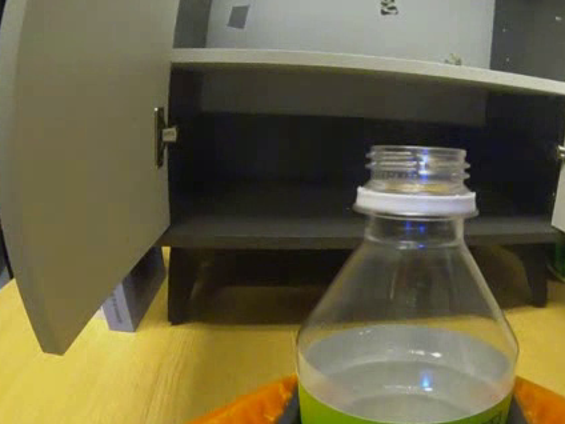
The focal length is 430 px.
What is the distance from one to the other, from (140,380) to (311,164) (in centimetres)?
44.8

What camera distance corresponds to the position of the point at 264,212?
1.694 ft

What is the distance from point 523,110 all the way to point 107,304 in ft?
1.98

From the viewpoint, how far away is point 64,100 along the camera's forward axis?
8.41 inches

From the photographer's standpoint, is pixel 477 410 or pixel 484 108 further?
pixel 484 108

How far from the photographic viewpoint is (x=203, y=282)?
56.7cm

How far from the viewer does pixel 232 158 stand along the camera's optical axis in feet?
2.20

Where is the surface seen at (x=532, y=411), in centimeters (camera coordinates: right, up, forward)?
(7.0, -7.1, 9.9)

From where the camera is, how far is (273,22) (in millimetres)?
618

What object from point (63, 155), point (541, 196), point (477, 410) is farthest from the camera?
point (541, 196)

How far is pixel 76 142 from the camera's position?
0.775 feet

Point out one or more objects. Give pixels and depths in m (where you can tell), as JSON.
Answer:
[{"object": "white cabinet", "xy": [353, 66], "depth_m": 0.385}, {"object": "clear bottle", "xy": [407, 379]}, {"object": "wooden tabletop", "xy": [60, 392]}]

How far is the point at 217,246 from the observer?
0.44 meters

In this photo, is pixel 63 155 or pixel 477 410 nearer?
pixel 477 410

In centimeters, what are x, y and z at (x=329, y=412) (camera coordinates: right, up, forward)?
(0.9, -5.8, 9.7)

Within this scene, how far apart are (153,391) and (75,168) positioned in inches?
9.55

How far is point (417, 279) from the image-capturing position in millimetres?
101

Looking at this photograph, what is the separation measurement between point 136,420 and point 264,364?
147 millimetres
